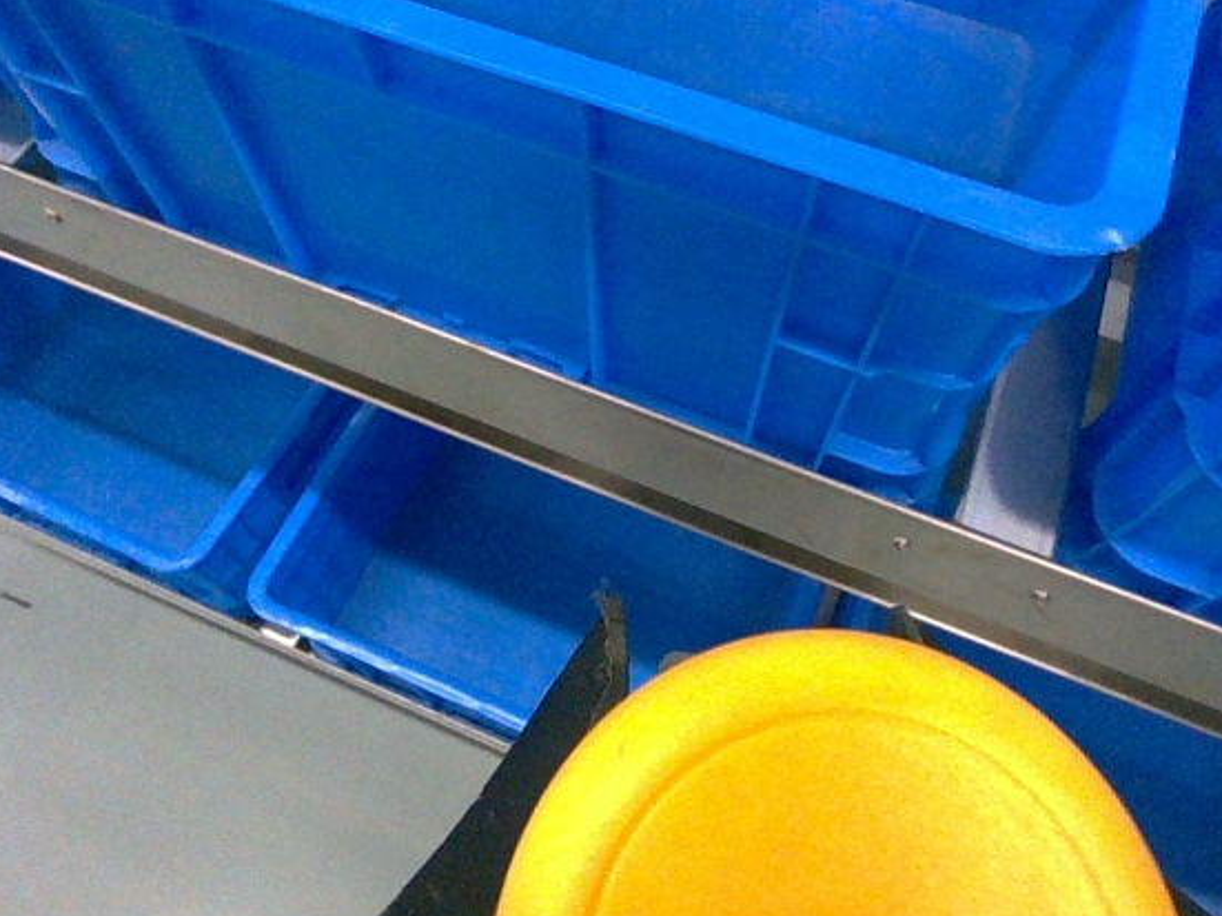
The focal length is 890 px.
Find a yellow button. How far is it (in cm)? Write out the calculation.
Pixel: (834, 812)
Edges: (544, 794), (1116, 794)
Size in pixels = 1116 − 544 = 572 px
True size ≈ 4.3 cm
Depth = focal length × true size ÷ size in pixels = 890 × 4.3 ÷ 572 = 6.7 cm
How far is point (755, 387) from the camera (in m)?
0.310
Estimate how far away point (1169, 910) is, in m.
0.062
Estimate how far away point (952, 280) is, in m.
0.233
